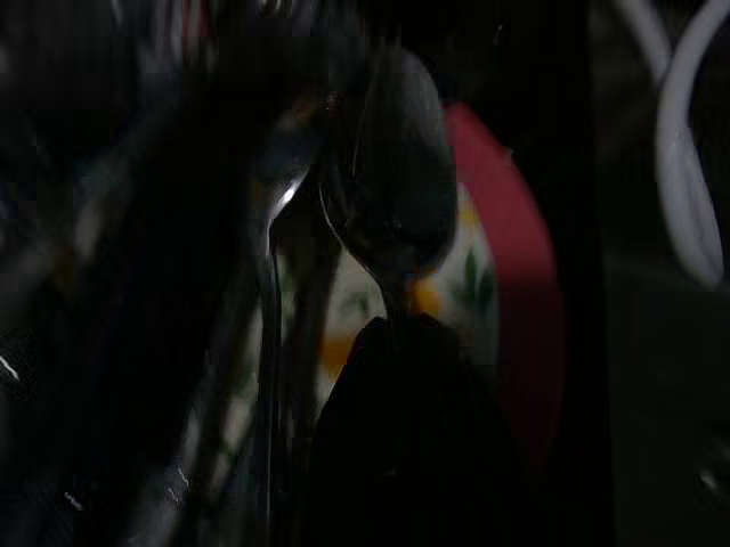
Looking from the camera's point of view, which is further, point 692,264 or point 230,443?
point 692,264

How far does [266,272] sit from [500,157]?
85 mm

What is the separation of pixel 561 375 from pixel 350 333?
5.7 cm

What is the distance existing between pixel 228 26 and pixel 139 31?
2.8cm

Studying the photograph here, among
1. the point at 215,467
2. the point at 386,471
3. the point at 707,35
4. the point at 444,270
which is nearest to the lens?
the point at 386,471

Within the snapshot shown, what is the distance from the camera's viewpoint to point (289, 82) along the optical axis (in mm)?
148

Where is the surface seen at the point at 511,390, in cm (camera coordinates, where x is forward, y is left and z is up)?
(12.3, -3.8, -3.2)

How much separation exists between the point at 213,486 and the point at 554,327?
0.095 m

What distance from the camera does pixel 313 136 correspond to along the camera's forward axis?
11.9cm

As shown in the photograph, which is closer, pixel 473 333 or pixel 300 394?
pixel 300 394

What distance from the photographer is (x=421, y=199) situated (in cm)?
11.9

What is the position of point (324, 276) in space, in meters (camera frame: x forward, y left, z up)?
(0.116, 0.011, -0.001)

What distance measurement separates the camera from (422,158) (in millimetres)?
120

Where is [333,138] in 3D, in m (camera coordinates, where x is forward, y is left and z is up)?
(0.117, 0.008, 0.033)

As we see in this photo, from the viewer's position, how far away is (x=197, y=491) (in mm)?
100

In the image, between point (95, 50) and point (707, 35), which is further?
point (707, 35)

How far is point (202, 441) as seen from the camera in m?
0.104

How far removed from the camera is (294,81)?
149mm

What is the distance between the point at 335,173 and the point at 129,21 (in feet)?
0.314

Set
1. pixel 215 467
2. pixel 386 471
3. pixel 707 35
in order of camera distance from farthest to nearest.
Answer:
pixel 707 35 → pixel 215 467 → pixel 386 471

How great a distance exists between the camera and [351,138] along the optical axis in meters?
0.114

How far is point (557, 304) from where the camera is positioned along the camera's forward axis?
0.429 ft

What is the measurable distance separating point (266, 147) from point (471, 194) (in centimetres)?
6.5
